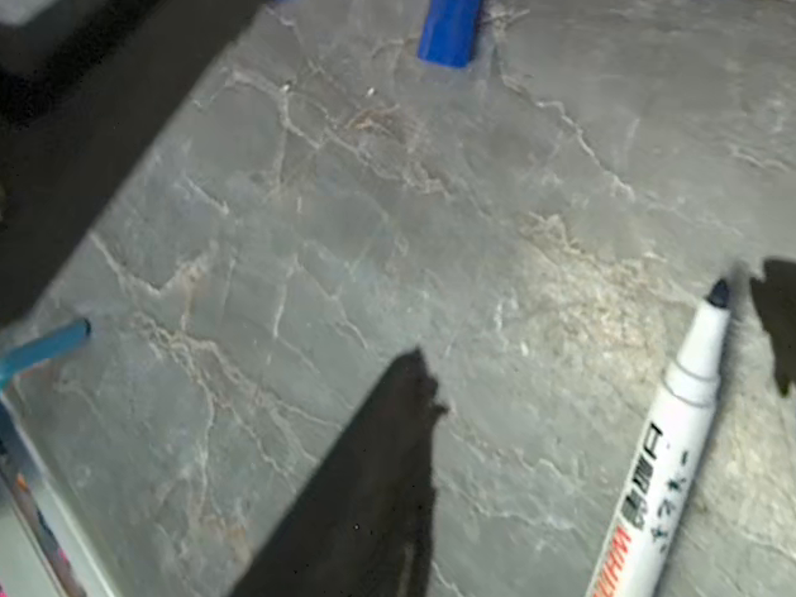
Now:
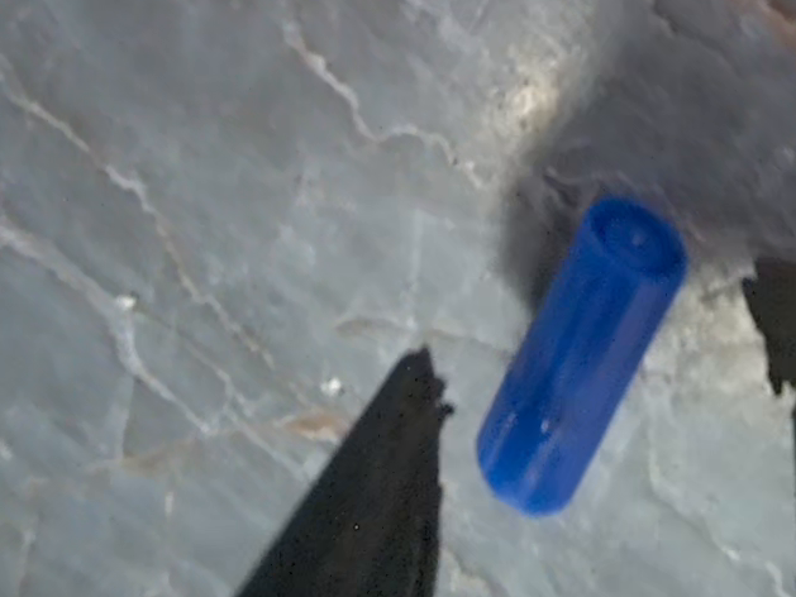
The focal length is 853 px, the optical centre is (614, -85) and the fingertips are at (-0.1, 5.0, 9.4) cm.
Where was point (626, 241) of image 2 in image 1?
out of view
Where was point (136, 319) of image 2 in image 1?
[288, 95]
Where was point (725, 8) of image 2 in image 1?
out of view
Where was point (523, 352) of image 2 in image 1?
[435, 3]
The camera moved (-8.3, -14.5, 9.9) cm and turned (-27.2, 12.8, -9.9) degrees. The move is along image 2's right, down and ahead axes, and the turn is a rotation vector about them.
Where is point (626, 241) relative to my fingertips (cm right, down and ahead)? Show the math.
Match in image 1: out of view, so can't triangulate
Depth ≈ 9.6 cm
Right of the camera ≈ 0.1 cm
Down from the camera ≈ 3.5 cm
From the fingertips = (right, down, depth) - fingertips = (0.1, 3.5, 9.6) - (-0.1, 5.0, 9.4) = (0.2, -1.5, 0.2) cm
Would the fingertips close on that exact spot? maybe
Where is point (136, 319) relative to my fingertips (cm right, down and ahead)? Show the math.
Match in image 1: (288, 95)
Lens distortion: small
Without the rotation = (288, 95) rotated by (27.2, -12.8, 9.9) degrees = (34, -410)
Parallax in y = -410 - 319 = -729 px
Pixels from centre = -410 - (-85) = -325 px
Depth = (focal length · move down - pixels from centre · move ahead) / parallax = (853 · (-14.5) - (-325) · 9.9) / (-729) = (-12368.5 - (-3217.5)) / (-729) = -9151 / (-729) = 12.6 cm
Right of the camera ≈ -7.1 cm
Down from the camera ≈ 5.6 cm
From the fingertips = (right, down, depth) - fingertips = (-7.1, 5.6, 12.6) - (-0.1, 5.0, 9.4) = (-7.0, 0.6, 3.2) cm
Would the fingertips close on that exact spot? no
